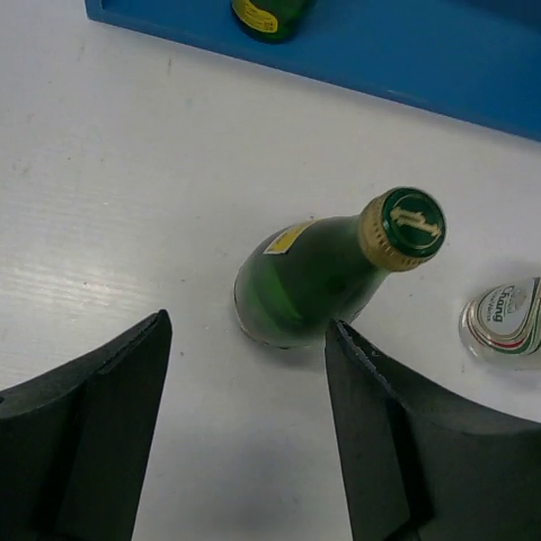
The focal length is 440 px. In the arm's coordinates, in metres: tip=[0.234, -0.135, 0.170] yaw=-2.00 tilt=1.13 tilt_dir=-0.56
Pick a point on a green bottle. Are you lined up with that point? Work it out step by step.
Green bottle: pixel (317, 271)
Where the gripper would land if lowered vertically: (191, 351)
Offset right in the image ≈ 0.037 m
Offset up in the image ≈ 0.028 m
Image right, in the arm's axes = (cos(yaw), sin(yaw)) = (cos(-2.00), sin(-2.00)) = (-0.416, -0.909)
Image up, in the arm's axes = (-sin(yaw), cos(yaw)) = (0.909, -0.416)
Move = offset right × image right + offset up × image up = 0.037 × (-0.416, -0.909) + 0.028 × (0.909, -0.416) = (0.010, -0.045) m
Target = tip + move = (0.234, -0.135) + (0.010, -0.045) = (0.244, -0.180) m
Distance to move = √(0.010² + (-0.045)²) = 0.046 m
Lined up (within 0.02 m)? 0.046 ≥ 0.02, so no
